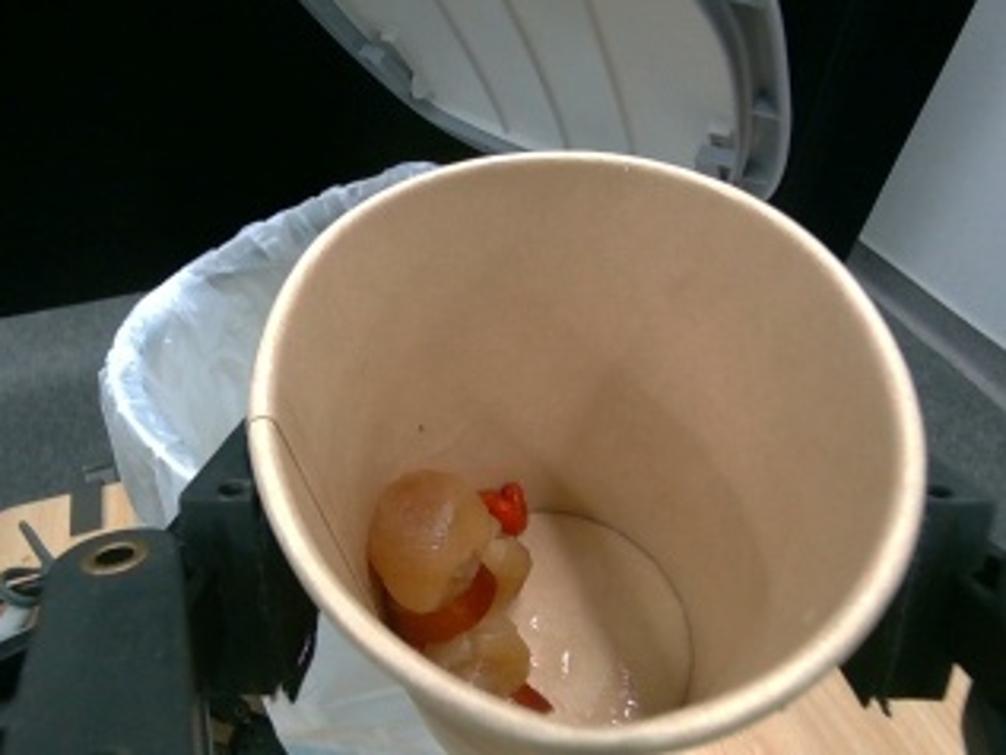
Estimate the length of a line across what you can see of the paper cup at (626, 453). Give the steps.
Actual span ≈ 6.7 cm
Endpoints: (252, 453), (921, 453)
Span in the image = 921 - 252 = 669 px
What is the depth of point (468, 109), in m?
0.309
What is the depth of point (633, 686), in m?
0.131
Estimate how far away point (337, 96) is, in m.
1.155
